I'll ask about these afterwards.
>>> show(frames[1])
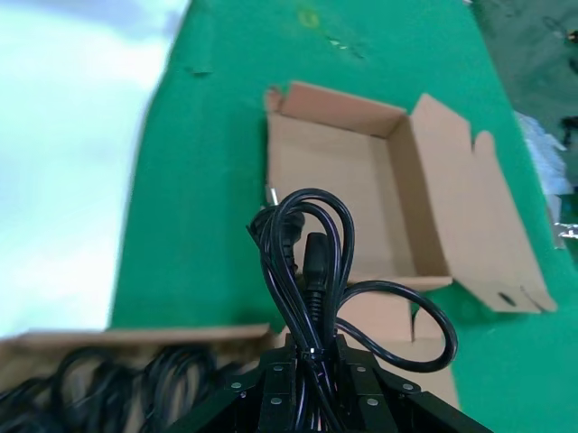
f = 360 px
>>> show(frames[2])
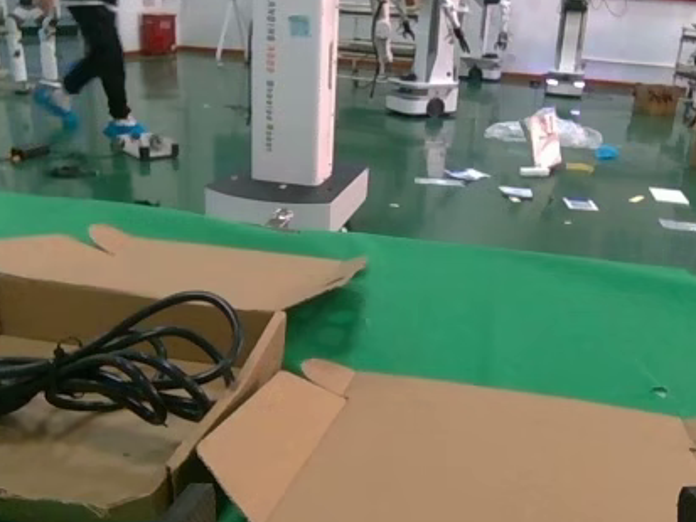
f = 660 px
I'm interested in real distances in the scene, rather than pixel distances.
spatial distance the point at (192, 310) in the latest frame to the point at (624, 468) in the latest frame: 0.32 m
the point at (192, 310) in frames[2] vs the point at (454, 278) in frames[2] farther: the point at (454, 278) in frames[2]
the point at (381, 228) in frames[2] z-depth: 3.05 m
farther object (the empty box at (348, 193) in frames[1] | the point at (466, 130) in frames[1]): the point at (466, 130) in frames[1]
